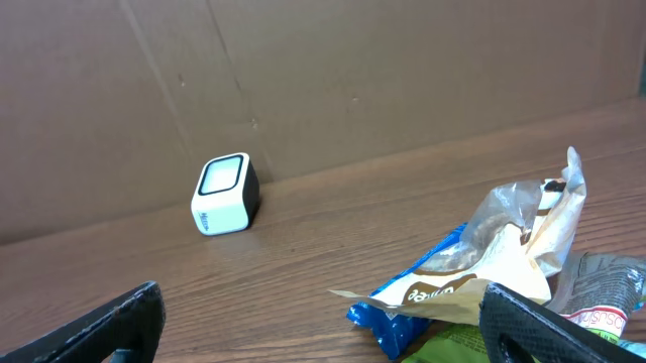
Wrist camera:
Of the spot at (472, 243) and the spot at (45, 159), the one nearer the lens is the spot at (472, 243).
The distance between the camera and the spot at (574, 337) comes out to 62 millimeters.
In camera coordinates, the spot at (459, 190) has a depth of 457 millimeters.
